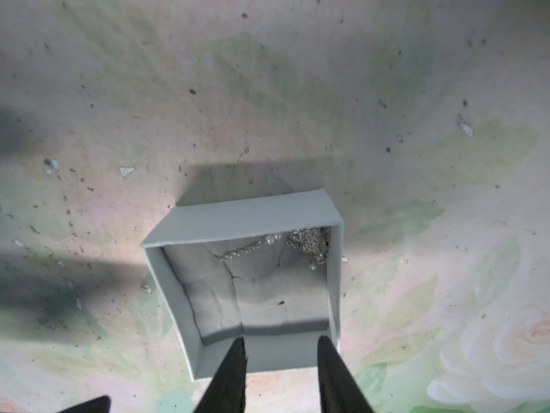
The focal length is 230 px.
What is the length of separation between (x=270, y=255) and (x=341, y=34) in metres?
0.091

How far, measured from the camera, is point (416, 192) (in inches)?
4.40

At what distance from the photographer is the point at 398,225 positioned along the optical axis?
0.118m

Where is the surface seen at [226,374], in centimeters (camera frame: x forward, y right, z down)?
(7.2, -1.5, 5.0)

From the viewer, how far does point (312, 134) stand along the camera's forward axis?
101 millimetres

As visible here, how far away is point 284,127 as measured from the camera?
3.91 inches

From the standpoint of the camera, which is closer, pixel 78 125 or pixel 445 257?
pixel 78 125

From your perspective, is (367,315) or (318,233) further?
(367,315)

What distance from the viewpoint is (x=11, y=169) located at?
10.2 centimetres

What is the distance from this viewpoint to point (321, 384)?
83 millimetres

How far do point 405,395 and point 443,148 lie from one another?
175 mm

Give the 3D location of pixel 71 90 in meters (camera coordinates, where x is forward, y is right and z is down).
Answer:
(0.092, -0.079, -0.042)

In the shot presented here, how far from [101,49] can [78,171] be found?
4.8 centimetres

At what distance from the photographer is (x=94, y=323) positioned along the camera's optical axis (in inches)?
5.33

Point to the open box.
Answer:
(246,218)

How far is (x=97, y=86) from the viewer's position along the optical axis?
0.092 m

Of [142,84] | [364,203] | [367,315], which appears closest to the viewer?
[142,84]

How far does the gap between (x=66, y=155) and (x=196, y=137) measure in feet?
0.186

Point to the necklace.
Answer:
(308, 242)
